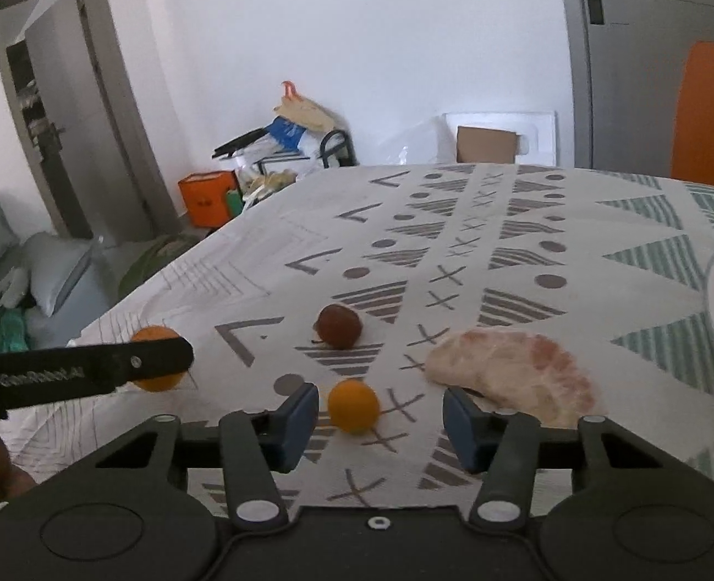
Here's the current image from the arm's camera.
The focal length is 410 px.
Question: Where along the depth axis is the surface at (303, 66), counting from the camera? (in centimeters)
Answer: 173.8 cm

Question: I'd like the distance from the camera to the surface at (645, 264). (in centimeters)
Answer: 22.1 cm

Question: Need to know the nearer one: the surface at (539, 508) or the surface at (565, 170).
Answer: The surface at (539, 508)

Question: Which one's nearer, the surface at (367, 369) or the surface at (242, 65)?
Answer: The surface at (367, 369)

Question: For this image, determine the depth of the surface at (537, 293). (in centimeters)
Answer: 22.1 cm

